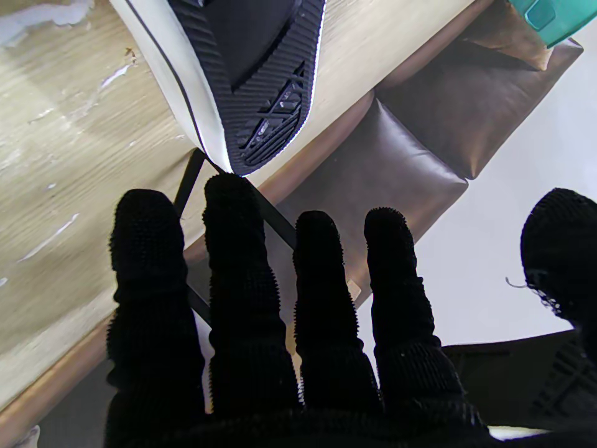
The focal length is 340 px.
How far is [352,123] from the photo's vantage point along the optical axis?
1.695 ft

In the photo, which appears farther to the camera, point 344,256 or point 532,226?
point 344,256

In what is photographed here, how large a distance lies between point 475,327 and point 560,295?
1.570 ft

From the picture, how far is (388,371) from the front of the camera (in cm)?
9.5

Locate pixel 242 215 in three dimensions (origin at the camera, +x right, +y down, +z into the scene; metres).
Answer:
(-0.016, -0.002, 0.099)

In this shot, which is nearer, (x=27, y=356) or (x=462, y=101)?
(x=27, y=356)

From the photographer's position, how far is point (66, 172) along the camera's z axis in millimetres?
177

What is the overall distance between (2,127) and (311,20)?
0.12m

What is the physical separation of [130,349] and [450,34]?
26.16 inches

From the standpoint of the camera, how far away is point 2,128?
132 millimetres

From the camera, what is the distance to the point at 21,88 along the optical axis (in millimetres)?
126

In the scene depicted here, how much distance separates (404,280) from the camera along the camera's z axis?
0.356ft

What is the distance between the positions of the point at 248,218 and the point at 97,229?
0.19 m

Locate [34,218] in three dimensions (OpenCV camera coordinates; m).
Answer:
(-0.139, -0.003, 0.187)

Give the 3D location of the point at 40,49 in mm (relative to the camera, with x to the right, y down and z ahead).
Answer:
(-88, -60, 119)

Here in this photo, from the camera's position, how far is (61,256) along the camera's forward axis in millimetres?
236

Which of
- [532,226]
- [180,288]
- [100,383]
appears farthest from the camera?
[100,383]

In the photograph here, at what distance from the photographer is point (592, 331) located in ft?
0.19

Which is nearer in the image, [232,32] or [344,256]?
[232,32]

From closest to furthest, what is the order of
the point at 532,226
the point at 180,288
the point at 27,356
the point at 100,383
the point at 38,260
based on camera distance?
the point at 532,226 → the point at 180,288 → the point at 38,260 → the point at 27,356 → the point at 100,383

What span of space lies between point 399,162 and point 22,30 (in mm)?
474

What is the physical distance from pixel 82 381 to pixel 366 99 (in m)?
0.54

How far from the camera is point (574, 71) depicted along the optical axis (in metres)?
0.57
